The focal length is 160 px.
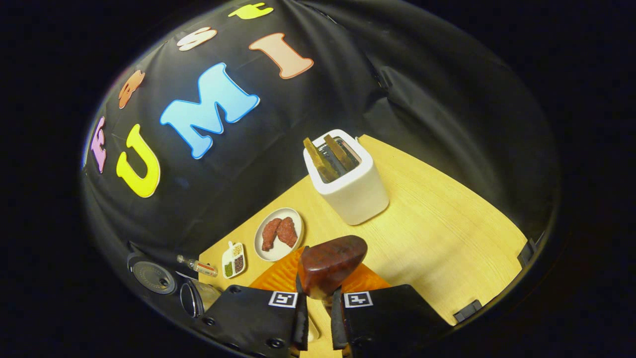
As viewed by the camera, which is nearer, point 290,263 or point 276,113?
point 290,263

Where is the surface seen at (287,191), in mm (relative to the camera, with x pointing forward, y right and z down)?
(622, -119, 36)

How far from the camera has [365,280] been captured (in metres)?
0.080

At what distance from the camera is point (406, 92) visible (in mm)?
550

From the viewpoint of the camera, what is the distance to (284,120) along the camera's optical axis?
1.918 ft

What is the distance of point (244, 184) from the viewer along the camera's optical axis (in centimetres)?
62.8

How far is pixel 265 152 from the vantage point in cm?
61.1

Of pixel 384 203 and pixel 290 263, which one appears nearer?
pixel 290 263

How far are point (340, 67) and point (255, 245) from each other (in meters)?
0.910

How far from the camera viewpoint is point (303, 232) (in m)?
0.434

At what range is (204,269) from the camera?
449 mm

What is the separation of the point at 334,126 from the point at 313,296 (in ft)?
2.385

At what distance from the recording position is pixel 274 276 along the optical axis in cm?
8.4

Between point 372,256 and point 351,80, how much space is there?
797 millimetres

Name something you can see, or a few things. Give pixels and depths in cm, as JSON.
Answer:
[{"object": "bench", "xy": [446, 239], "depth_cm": 21.5}, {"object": "white chopstick holder", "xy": [348, 181], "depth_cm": 26.8}, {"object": "wooden spoon", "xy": [329, 264], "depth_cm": 6.6}]

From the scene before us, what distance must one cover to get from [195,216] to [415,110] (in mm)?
1209

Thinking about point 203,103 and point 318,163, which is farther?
point 203,103

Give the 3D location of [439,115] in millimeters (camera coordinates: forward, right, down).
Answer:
(493, 552, -353)
